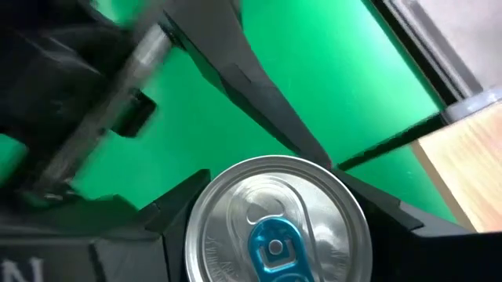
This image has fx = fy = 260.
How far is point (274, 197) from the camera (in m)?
0.074
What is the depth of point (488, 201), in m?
0.181
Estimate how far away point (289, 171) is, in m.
0.076
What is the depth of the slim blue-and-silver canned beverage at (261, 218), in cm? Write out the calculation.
Actual size ≈ 4.9 cm
Opposite edges: (190, 218), (365, 218)
Size in pixels = 365 − 190 = 175 px
Depth = focal length × actual size ÷ size in pixels = 260 × 4.9 ÷ 175 = 7.3 cm
